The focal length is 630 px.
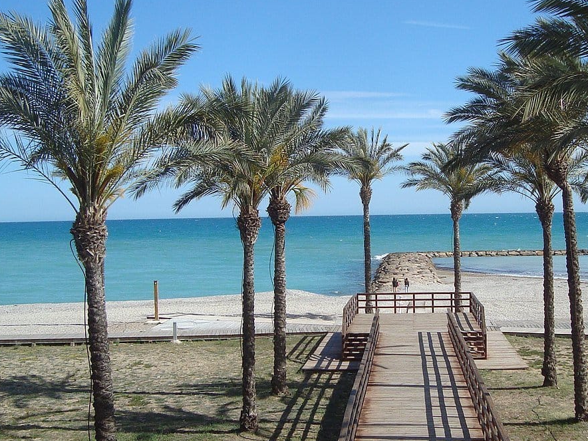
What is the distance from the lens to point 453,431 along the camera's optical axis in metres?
11.3

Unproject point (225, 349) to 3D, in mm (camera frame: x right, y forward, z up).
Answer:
(-2709, 25562, -5224)

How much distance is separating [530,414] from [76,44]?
1397 centimetres

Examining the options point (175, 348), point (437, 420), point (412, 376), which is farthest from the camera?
point (175, 348)

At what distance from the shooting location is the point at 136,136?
10.7 meters

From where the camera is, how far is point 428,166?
109 ft

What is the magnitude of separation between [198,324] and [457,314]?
13968 mm

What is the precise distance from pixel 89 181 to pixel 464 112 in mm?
11937

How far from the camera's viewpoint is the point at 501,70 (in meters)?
17.7

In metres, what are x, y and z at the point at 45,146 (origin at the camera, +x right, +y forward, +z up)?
(-3.69, 9.93, 1.11)

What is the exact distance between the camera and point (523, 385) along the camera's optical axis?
62.4 ft

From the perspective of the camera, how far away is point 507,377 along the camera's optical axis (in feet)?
66.5

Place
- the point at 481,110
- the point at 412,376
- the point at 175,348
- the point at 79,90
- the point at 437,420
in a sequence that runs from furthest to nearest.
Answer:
the point at 175,348
the point at 481,110
the point at 412,376
the point at 437,420
the point at 79,90

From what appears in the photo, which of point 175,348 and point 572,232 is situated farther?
point 175,348

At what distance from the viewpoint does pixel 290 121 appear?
17.9 metres

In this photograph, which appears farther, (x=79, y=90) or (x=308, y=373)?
(x=308, y=373)

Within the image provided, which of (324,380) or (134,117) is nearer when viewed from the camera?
(134,117)

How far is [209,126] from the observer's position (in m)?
12.8

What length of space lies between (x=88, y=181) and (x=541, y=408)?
525 inches

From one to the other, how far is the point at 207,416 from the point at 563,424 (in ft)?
31.0

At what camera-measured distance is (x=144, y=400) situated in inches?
749

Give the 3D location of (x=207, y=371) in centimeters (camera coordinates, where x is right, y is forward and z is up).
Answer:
(-297, 2217, -529)

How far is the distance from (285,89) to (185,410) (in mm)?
9337
